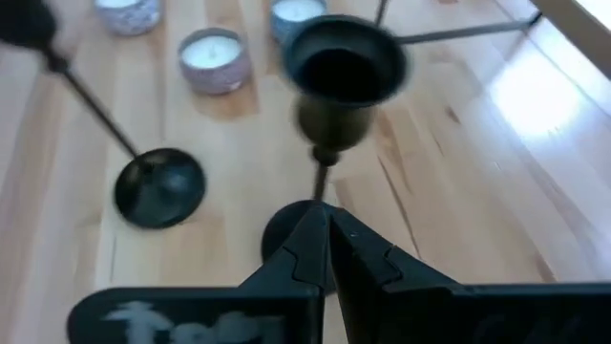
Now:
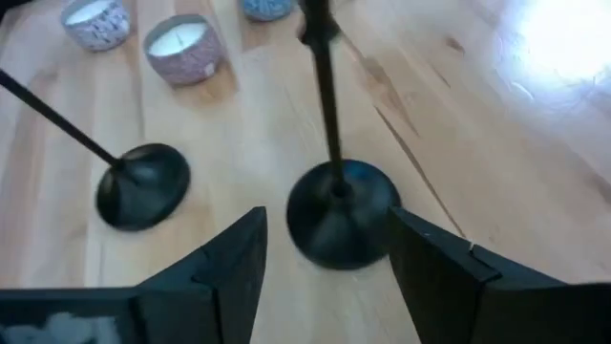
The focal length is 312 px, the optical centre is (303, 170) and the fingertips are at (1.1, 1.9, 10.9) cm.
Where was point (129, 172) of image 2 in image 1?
[153, 175]
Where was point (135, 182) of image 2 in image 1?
[157, 184]
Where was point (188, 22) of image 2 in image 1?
[222, 35]
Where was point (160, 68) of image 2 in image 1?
[190, 76]
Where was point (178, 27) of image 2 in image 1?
[211, 38]
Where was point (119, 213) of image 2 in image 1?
[135, 209]
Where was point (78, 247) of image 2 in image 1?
[90, 236]
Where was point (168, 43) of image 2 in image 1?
[200, 53]
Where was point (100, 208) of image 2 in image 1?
[117, 201]
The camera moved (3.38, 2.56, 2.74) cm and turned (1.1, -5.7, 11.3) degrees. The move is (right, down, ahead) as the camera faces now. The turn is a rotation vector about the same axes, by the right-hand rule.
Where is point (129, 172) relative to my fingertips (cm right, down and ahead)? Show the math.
Same point in image 1: (153, 175)
Lens distortion: small
Corrected for the turn = (153, 175) rotated by (-1.1, 5.7, -11.3) degrees = (193, 206)
Shift in x = 193 - 129 = 64 px
Pixels from centre = 193 - 303 = -110 px
Depth = (focal length * move right - pixels from centre * move ahead) / shift = (312 * 3.38 - (-110) * 2.74) / 64 = (1054.56 - (-301.4)) / 64 = 1355.96 / 64 = 21.2 cm
Right of the camera = (x - centre x) * depth / focal length = (129 - 303) * 21.2 / 312 = -11.8 cm
Down from the camera = (y - centre y) * depth / focal length = (172 - 170) * 21.2 / 312 = 0.1 cm
From the fingertips = (right, down, depth) - fingertips = (-11.8, 0.1, 21.2) - (1.1, 1.9, 10.9) = (-12.9, -1.8, 10.3) cm
Between the fingers? no
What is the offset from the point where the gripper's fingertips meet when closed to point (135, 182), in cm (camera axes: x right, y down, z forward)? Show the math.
Same point in image 1: (157, 184)
Lens distortion: small
Corrected for the turn = (157, 184) rotated by (-1.1, 5.7, -11.3) degrees = (199, 214)
Shift in x = 199 - 135 = 64 px
Pixels from centre = 199 - 303 = -104 px
Depth = (focal length * move right - pixels from centre * move ahead) / shift = (312 * 3.38 - (-104) * 2.74) / 64 = (1054.56 - (-284.96)) / 64 = 1339.52 / 64 = 20.9 cm
Right of the camera = (x - centre x) * depth / focal length = (135 - 303) * 20.9 / 312 = -11.3 cm
Down from the camera = (y - centre y) * depth / focal length = (182 - 170) * 20.9 / 312 = 0.8 cm
From the fingertips = (right, down, depth) - fingertips = (-11.3, 0.8, 20.9) - (1.1, 1.9, 10.9) = (-12.4, -1.1, 10.0) cm
Between the fingers? no
